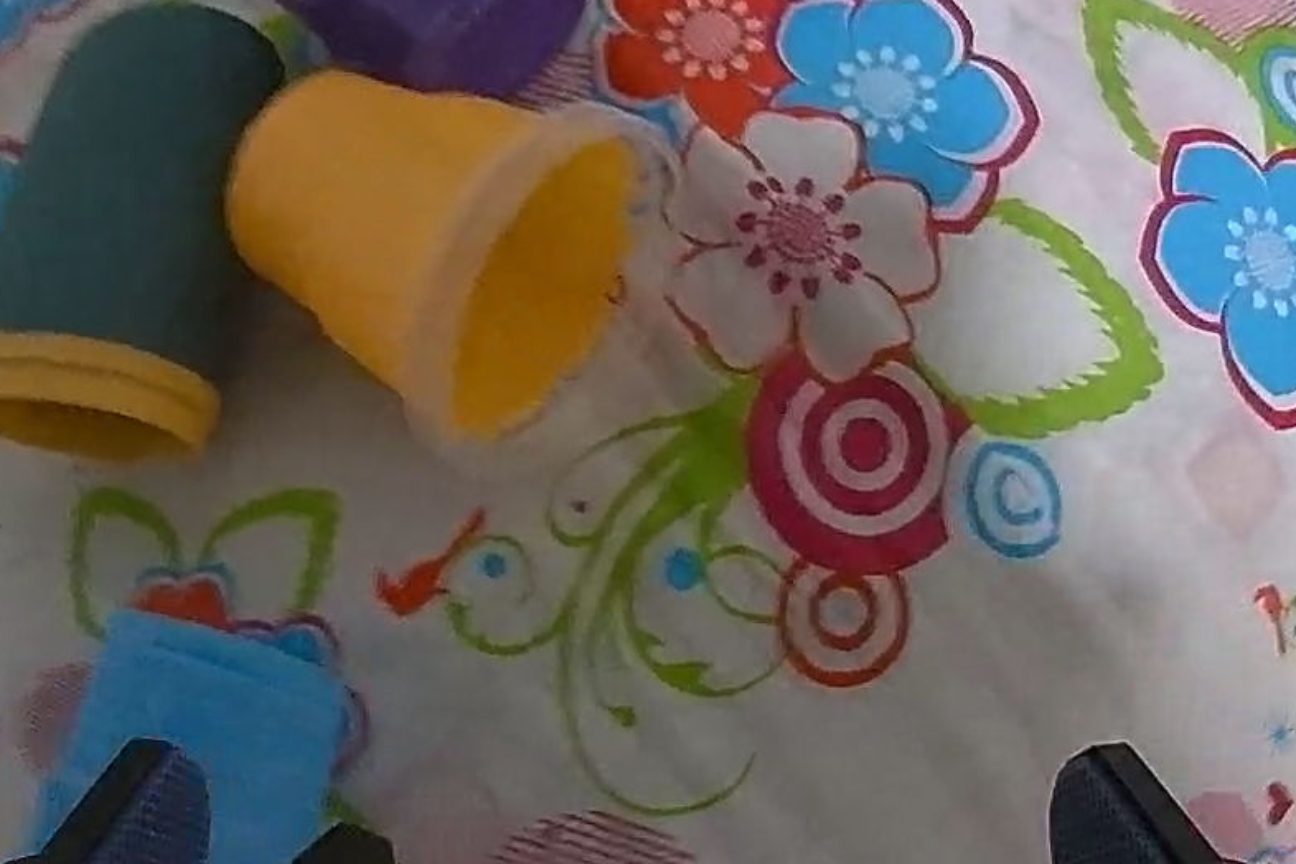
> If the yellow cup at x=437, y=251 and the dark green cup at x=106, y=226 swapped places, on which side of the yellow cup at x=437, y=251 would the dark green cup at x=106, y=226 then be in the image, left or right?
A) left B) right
B)
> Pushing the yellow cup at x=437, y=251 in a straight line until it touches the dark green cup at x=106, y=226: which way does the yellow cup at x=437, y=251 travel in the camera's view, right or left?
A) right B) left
B)
